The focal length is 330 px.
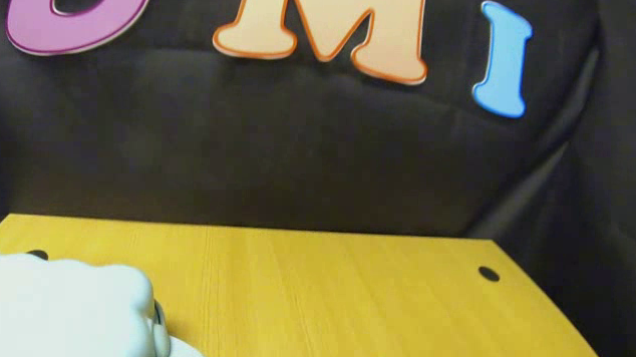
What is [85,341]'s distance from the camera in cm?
12.4

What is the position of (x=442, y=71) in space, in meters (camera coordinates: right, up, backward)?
(0.217, 0.219, -0.506)

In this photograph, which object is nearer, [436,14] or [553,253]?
[436,14]

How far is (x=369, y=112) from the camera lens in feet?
1.64

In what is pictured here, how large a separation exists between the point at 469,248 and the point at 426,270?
189 millimetres

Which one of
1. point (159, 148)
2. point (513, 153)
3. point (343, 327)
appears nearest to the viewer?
point (343, 327)

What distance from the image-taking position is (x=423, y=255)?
1.808 feet

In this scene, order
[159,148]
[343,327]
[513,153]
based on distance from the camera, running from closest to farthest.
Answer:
[343,327] < [159,148] < [513,153]

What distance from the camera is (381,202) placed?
0.57 meters

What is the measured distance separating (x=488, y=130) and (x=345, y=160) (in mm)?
306

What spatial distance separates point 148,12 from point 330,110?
0.32 metres

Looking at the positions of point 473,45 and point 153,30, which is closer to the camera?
point 153,30

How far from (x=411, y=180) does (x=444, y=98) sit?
0.18 m

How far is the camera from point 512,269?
0.57 m

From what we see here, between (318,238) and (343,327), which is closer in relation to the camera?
(343,327)

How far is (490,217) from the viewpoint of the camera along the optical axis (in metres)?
0.66

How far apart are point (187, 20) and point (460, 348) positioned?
0.61 metres

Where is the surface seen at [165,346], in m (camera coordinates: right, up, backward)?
(-0.102, -0.124, -0.168)

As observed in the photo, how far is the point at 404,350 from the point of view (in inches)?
12.13

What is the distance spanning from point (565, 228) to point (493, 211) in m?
0.29

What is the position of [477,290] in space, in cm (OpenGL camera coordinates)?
(27.6, -20.0, -46.7)

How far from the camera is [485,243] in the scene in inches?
26.42

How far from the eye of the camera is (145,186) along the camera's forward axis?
0.45 meters
